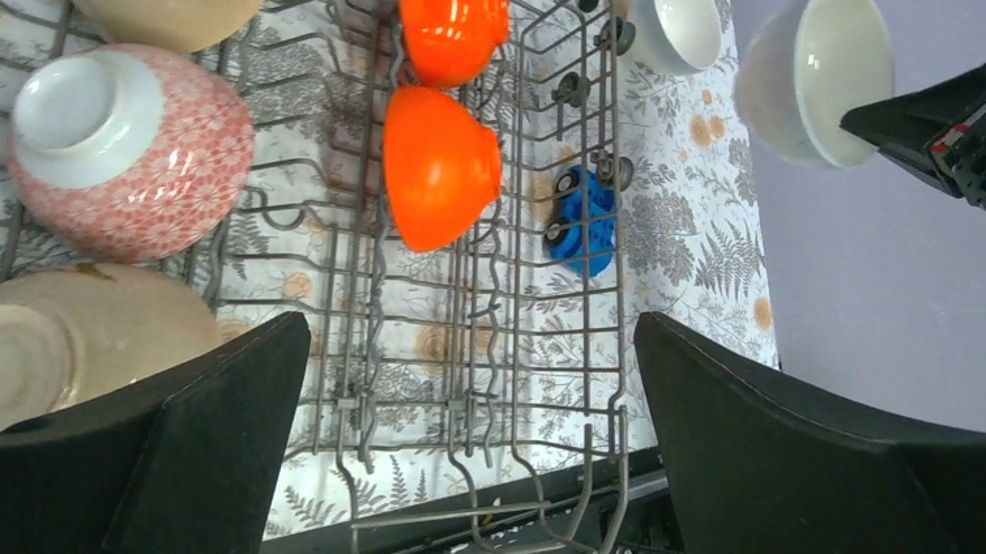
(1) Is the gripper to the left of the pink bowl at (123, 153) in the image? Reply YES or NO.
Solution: NO
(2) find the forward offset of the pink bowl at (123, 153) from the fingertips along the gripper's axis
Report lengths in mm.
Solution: roughly 106 mm
